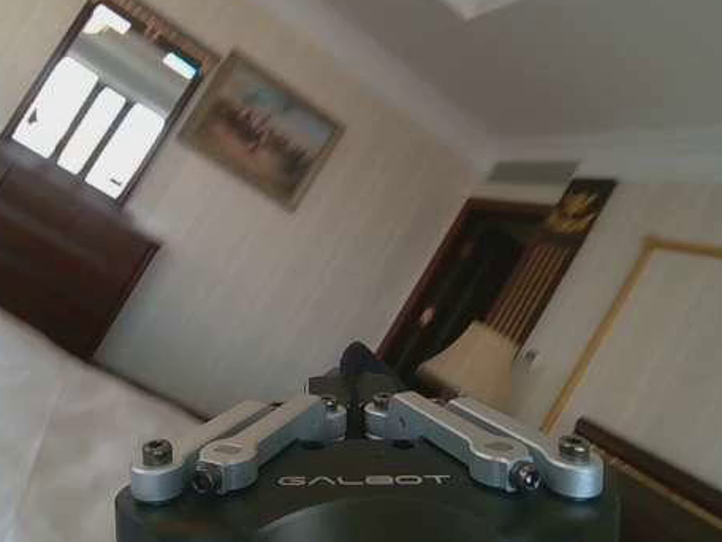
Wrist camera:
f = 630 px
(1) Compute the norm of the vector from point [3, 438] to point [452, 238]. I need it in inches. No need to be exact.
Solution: Roughly 127 inches in a straight line.
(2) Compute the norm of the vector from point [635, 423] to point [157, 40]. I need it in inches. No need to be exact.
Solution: Roughly 110 inches in a straight line.
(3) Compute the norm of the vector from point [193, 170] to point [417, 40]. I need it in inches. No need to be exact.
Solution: Roughly 55 inches in a straight line.
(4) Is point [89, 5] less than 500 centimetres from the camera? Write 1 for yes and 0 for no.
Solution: 1
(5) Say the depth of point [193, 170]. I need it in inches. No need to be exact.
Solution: It's about 132 inches away.
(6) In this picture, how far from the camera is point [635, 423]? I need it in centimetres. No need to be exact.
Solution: It's roughly 230 centimetres from the lens.
